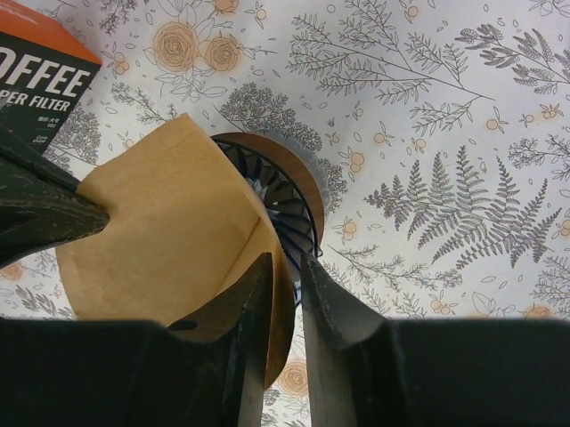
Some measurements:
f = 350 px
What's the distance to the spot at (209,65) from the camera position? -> Estimated at 29 centimetres.
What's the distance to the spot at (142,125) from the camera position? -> Estimated at 31 centimetres.
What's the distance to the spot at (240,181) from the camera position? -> Estimated at 13 centimetres.
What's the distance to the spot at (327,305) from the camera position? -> Estimated at 9 centimetres.
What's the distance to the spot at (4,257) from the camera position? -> Estimated at 11 centimetres.
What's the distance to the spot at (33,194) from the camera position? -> Estimated at 10 centimetres.
